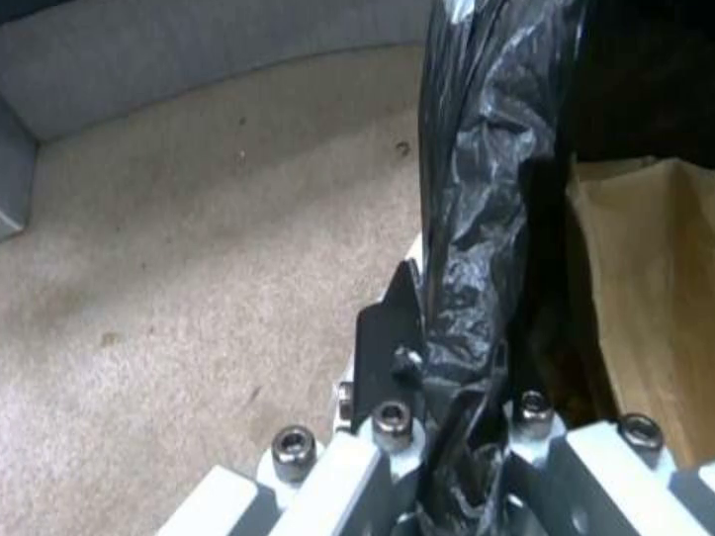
In terms of distance from the camera, does the surface at (x=585, y=259) exceed the surface at (x=327, y=108)? Format: JSON
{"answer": false}
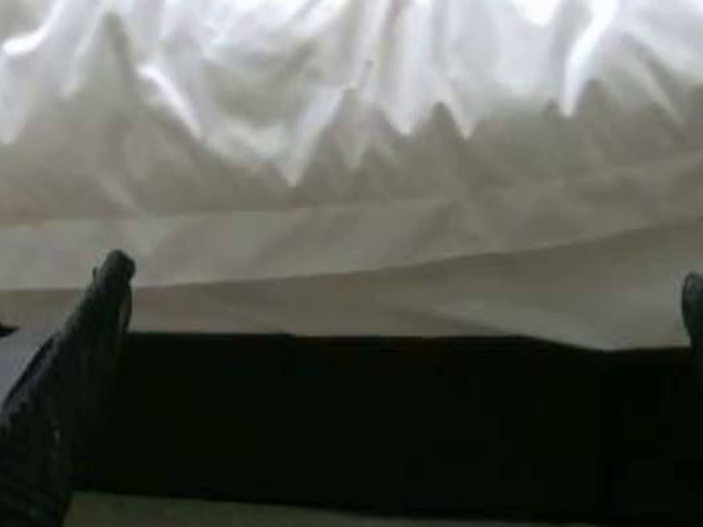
In terms of distance from the camera, does the surface at (x=524, y=45) exceed the surface at (x=264, y=367)? Format: JSON
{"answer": false}
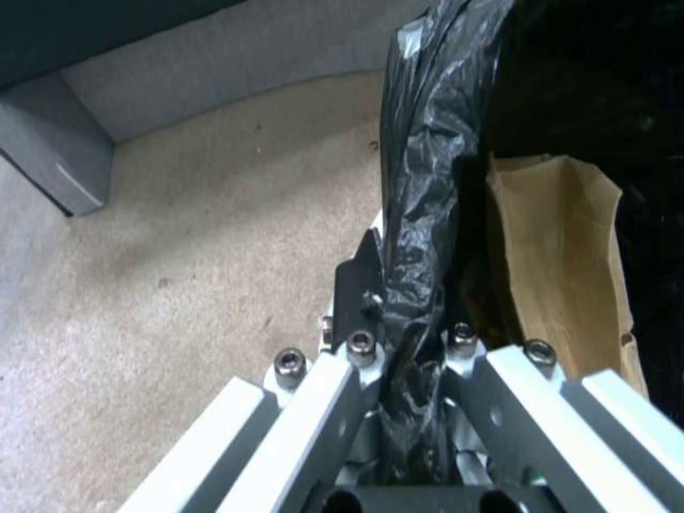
In terms of distance from the camera, does the surface at (x=101, y=45) exceed the surface at (x=246, y=57)? Format: JSON
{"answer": false}
